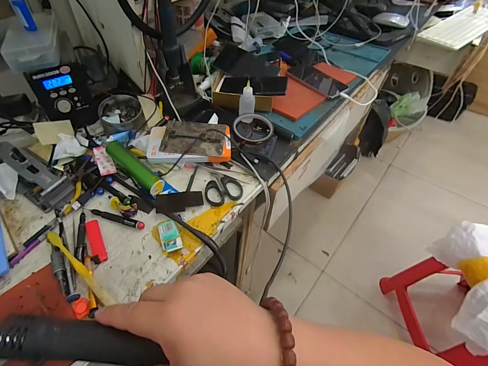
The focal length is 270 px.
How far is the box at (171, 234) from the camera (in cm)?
45.8
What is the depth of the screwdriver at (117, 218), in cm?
48.3
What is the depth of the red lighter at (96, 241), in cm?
45.9
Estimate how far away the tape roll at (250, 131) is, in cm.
60.6
